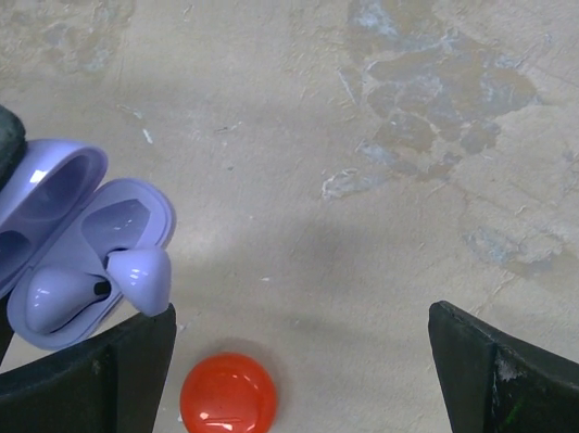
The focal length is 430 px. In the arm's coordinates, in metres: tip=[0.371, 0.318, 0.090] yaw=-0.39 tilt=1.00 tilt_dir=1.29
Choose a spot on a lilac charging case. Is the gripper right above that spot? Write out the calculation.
Lilac charging case: pixel (50, 219)
Going straight down, the gripper lands at: (327, 309)
Error right in the image: about -0.048 m
Error up in the image: about 0.022 m
Image right, in the arm's axes = (cos(yaw), sin(yaw)) = (cos(-0.39), sin(-0.39)) = (0.925, -0.380)
Image up, in the arm's axes = (-sin(yaw), cos(yaw)) = (0.380, 0.925)
Move = error right * image right + error up * image up = -0.048 * (0.925, -0.380) + 0.022 * (0.380, 0.925) = (-0.036, 0.039) m
Target = tip + move = (0.371, 0.318) + (-0.036, 0.039) = (0.335, 0.357) m
Length of the move = sqrt((-0.036)^2 + 0.039^2) = 0.053 m
Lined up (within 0.02 m)? 0.053 >= 0.02, so no
